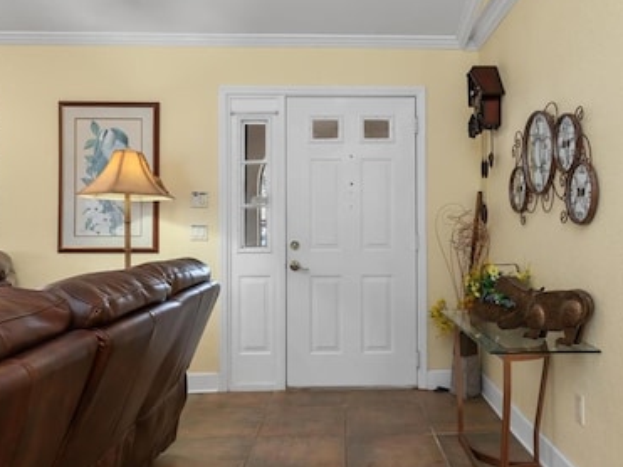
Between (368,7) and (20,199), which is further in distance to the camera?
(20,199)

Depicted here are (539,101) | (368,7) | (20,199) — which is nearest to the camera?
(539,101)

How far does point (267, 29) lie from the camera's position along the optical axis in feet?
11.1

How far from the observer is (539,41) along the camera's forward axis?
7.31ft

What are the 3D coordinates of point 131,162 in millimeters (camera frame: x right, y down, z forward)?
(-1092, -446, 3100)

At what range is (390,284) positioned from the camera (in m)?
3.42

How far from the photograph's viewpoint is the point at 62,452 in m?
1.32

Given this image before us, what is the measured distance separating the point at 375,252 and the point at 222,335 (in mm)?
1235

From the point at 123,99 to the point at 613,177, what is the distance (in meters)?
3.20

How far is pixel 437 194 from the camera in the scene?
336cm

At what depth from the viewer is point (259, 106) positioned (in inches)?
137

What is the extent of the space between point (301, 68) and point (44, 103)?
6.07 ft

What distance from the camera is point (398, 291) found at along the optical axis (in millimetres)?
3410

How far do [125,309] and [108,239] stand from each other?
7.77 ft

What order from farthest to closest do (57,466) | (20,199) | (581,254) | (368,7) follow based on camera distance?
(20,199), (368,7), (581,254), (57,466)

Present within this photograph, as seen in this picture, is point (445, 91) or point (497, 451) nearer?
point (497, 451)

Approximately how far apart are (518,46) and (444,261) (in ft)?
4.94

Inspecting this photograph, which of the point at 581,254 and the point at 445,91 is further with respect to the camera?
the point at 445,91

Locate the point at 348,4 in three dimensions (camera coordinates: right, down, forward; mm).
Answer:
(255, -1500, 3085)

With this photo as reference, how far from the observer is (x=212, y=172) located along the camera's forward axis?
11.6ft

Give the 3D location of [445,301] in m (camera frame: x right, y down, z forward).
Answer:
(0.98, 0.49, 3.35)

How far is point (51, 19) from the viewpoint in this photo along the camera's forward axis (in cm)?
342

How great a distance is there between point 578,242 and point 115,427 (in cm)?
184
